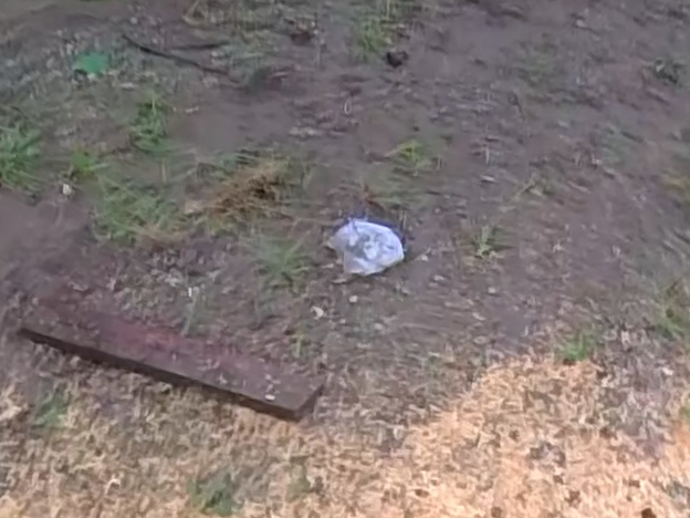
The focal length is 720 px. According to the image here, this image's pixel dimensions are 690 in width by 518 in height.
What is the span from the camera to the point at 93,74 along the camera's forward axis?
175.1cm

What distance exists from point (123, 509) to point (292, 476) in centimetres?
27.1

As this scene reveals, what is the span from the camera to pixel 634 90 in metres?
2.071

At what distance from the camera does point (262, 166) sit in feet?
5.257

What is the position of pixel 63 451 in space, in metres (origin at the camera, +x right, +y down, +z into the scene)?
(-0.465, 0.317, 1.207)

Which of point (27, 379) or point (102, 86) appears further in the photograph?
point (102, 86)

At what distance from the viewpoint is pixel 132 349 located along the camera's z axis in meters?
1.256

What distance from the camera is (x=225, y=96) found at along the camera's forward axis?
175.6 cm

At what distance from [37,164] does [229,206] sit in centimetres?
42.5

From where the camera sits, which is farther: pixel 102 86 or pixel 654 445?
pixel 102 86

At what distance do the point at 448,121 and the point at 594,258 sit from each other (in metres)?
0.524

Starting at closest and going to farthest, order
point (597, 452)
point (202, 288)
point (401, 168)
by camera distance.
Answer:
point (597, 452) < point (202, 288) < point (401, 168)

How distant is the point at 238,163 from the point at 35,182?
42.4 cm

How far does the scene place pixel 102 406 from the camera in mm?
1267

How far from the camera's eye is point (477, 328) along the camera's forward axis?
1.414m

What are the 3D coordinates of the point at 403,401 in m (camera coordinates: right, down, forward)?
(0.106, 0.258, 1.300)

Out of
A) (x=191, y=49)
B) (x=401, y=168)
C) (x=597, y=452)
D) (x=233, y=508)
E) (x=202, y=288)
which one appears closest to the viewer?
(x=233, y=508)

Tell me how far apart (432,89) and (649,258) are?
0.720m

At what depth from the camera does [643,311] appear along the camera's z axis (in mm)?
1460

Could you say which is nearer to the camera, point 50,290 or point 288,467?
point 288,467

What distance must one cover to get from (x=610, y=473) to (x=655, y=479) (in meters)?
0.080

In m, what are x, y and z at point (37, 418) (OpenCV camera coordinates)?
(-0.514, 0.267, 1.219)

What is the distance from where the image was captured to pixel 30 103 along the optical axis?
5.462ft
